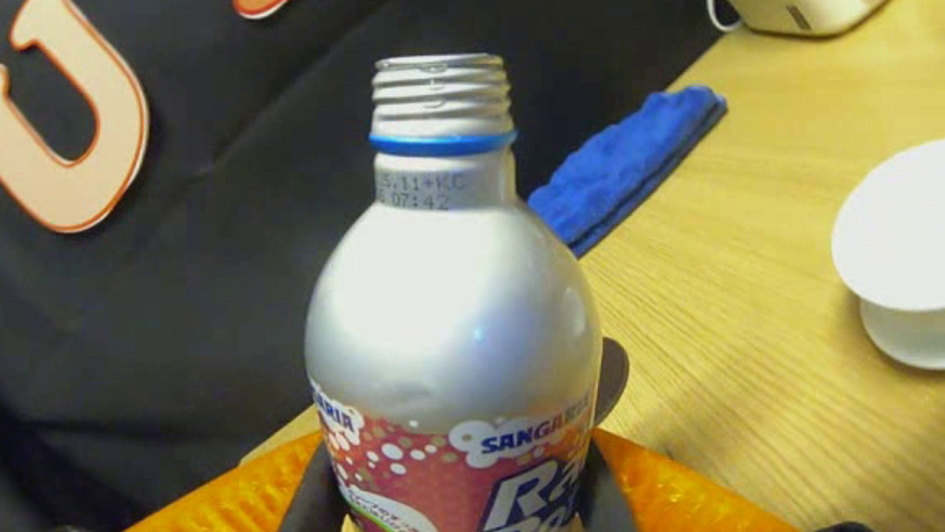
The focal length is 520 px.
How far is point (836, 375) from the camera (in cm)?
15.9
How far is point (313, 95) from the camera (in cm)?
50.2
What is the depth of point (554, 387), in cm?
9.0
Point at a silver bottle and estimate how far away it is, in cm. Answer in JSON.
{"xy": [452, 331], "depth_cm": 8.5}
